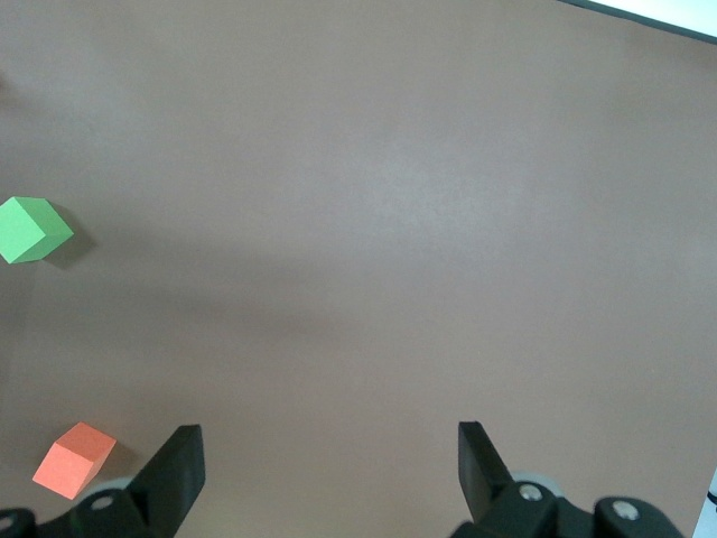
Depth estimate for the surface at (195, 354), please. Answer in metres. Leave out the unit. 0.633
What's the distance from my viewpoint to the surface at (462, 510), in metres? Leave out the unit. 0.678
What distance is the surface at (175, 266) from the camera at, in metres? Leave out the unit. 0.615
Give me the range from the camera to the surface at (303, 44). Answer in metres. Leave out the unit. 0.584
